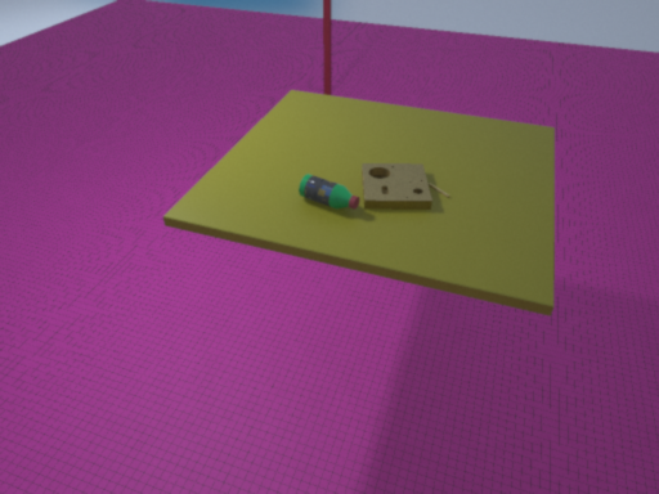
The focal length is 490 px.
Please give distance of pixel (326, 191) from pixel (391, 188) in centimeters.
16.5 centimeters
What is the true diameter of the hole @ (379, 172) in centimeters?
5.5 centimeters
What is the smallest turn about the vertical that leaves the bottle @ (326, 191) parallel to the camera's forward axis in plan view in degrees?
58°
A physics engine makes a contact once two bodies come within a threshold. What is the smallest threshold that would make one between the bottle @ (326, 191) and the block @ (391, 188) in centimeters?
1.2 centimeters
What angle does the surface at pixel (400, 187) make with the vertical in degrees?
90°
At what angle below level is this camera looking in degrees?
40°
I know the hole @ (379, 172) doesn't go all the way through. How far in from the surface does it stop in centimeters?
2.4 centimeters
